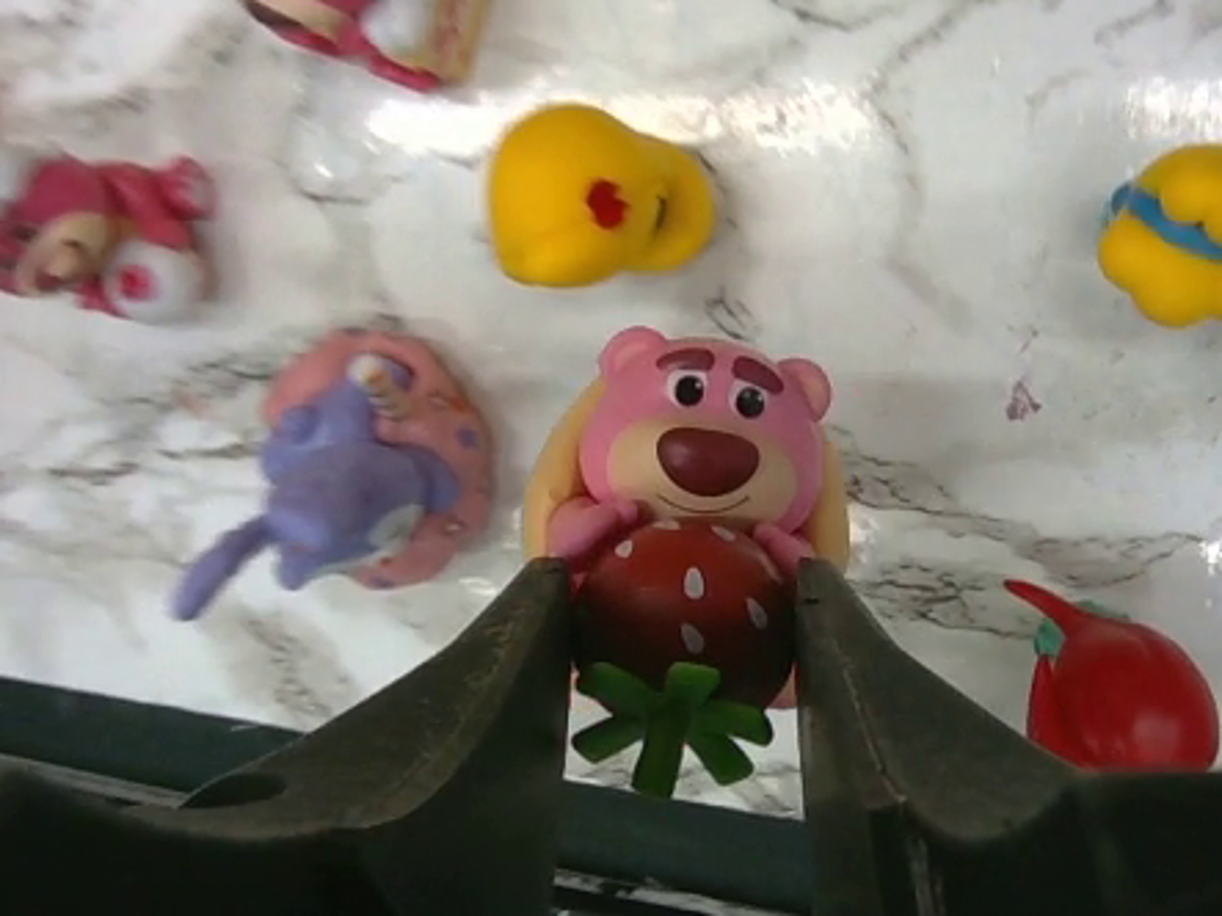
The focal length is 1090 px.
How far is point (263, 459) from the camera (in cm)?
26.5
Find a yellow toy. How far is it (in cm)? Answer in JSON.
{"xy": [1193, 233], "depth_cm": 18.0}
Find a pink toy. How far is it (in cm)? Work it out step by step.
Location: (34, 222)
Endpoints: (59, 290), (69, 158)
Apparent size = sqrt((69 - 59)**2 + (290 - 158)**2) = 132 px
Real size ~ 3.1 cm
Depth = focal length * real size / apparent size = 1090 * 3.1 / 132 = 25.6 cm
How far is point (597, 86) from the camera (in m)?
0.252
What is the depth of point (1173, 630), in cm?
23.8
